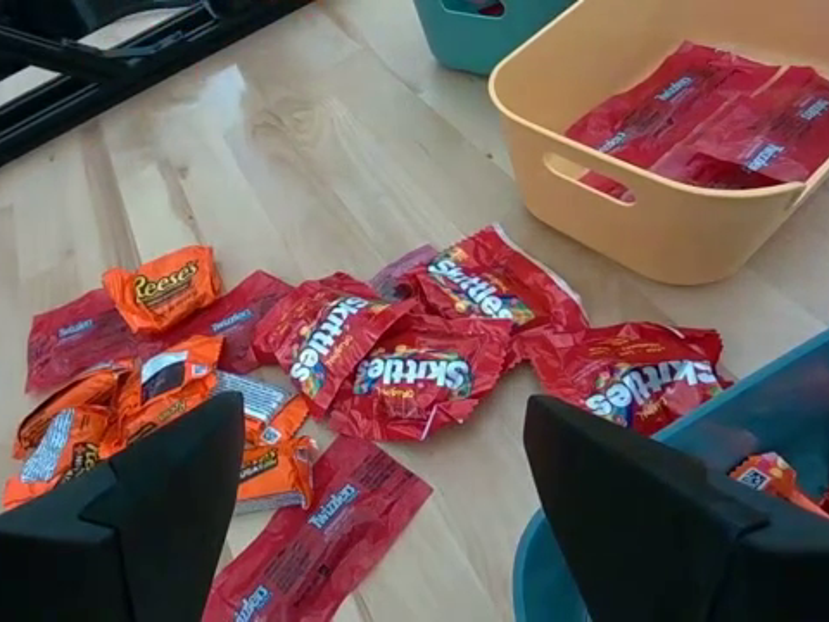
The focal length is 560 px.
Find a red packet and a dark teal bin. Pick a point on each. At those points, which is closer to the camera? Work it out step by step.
Red packet: pixel (320, 546), depth ≈ 24.5 cm
Dark teal bin: pixel (776, 413), depth ≈ 18.9 cm
Depths: 18.9 < 24.5
Closer: dark teal bin
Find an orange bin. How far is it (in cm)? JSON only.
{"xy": [688, 232], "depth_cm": 23.0}
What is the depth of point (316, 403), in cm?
28.0
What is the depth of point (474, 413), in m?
0.266
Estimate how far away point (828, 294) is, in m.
0.252
